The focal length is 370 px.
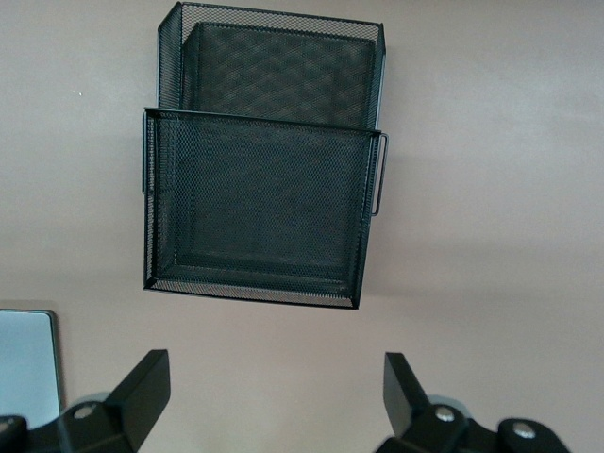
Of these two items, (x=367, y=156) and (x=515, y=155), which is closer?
(x=367, y=156)

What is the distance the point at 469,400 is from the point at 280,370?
31.8 cm

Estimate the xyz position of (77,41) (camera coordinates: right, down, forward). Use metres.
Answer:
(-0.315, -0.260, 0.502)

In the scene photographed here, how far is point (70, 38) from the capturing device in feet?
1.646

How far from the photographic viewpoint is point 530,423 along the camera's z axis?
0.097 meters

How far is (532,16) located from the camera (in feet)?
1.615

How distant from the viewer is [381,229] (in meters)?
0.549

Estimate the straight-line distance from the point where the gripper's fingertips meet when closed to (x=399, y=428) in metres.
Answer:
0.060

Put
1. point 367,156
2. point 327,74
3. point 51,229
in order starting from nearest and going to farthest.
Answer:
point 367,156, point 327,74, point 51,229

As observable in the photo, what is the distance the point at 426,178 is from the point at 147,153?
1.233 ft

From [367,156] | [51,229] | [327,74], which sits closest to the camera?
[367,156]

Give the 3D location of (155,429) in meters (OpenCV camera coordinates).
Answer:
(-0.257, 0.347, 0.622)

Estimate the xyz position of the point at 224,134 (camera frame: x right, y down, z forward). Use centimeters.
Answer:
(-11.3, -13.2, 51.3)

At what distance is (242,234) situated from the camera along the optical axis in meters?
0.547

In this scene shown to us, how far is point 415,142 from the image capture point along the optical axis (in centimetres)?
52.5

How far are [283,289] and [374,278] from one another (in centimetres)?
18.4

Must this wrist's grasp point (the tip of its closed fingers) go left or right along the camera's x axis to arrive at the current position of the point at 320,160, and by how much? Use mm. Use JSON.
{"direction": "right", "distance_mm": 34}

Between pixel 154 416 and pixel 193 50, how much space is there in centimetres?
48.5

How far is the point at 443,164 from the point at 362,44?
203 mm

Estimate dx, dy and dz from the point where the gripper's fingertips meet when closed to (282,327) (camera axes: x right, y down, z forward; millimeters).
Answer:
(-24, 98, 417)

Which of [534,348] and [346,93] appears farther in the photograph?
[534,348]

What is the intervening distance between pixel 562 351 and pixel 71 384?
0.811 metres

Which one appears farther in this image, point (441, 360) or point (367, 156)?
point (441, 360)

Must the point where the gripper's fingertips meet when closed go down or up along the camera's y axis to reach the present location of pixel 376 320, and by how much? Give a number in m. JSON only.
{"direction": "down", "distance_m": 0.086}

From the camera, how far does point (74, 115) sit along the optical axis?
1.711 ft

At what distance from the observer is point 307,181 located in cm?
53.2

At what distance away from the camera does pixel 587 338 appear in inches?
22.78
